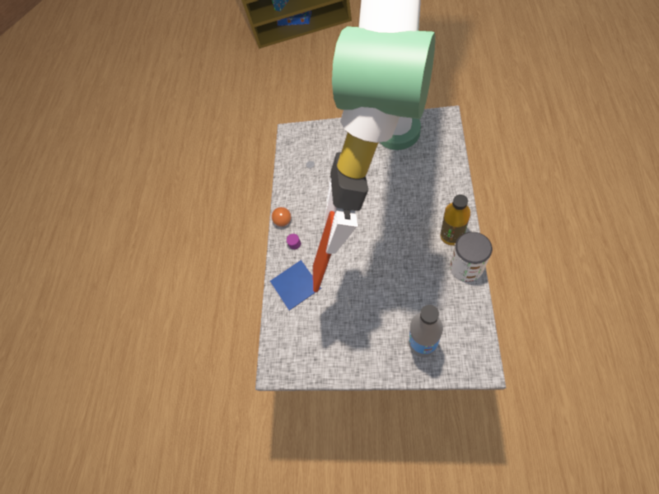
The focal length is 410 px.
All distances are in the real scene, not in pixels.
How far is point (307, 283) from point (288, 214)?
0.609ft

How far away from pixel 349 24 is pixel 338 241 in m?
2.09

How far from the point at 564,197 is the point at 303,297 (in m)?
1.25

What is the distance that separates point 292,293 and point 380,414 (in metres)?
0.68

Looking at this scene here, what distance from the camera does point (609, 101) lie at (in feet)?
5.86

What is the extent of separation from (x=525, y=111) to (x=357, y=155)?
1.63 meters

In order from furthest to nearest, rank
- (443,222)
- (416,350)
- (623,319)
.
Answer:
1. (623,319)
2. (443,222)
3. (416,350)

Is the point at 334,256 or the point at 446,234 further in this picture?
the point at 334,256

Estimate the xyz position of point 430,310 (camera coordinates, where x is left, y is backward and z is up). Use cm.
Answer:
(-16.7, -67.3, -10.6)

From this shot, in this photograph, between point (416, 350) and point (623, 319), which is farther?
point (623, 319)

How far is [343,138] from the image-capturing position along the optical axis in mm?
1152

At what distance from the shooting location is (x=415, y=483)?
4.227 ft

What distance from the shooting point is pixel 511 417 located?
52.22 inches

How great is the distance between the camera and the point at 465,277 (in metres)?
0.90

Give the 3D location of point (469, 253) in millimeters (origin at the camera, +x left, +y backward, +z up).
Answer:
(-286, -832, -14)

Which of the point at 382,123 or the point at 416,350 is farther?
the point at 416,350

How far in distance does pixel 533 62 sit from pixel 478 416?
1644 mm

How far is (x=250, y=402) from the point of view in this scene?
1.48 metres

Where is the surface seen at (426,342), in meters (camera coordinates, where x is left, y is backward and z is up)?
(-0.177, -0.741, -0.175)

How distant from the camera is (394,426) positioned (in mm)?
1367

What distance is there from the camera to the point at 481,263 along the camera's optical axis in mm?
824

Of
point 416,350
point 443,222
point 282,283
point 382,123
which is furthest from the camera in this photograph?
point 282,283

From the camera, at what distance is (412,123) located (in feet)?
3.59
